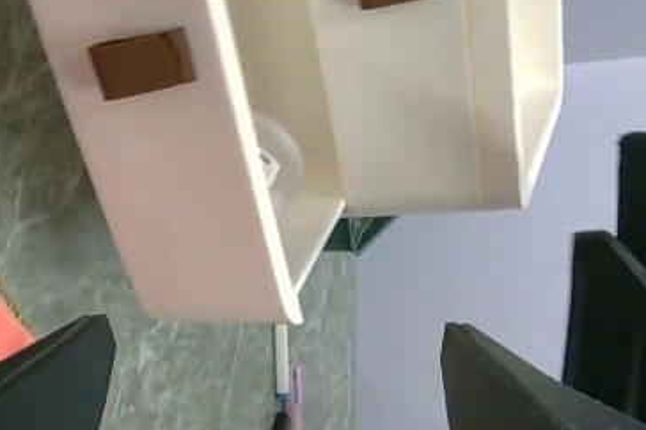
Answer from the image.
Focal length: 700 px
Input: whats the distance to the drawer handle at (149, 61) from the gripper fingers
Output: roughly 6 inches
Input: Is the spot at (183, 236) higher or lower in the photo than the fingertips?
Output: higher
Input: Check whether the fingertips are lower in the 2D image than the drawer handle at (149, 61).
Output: yes
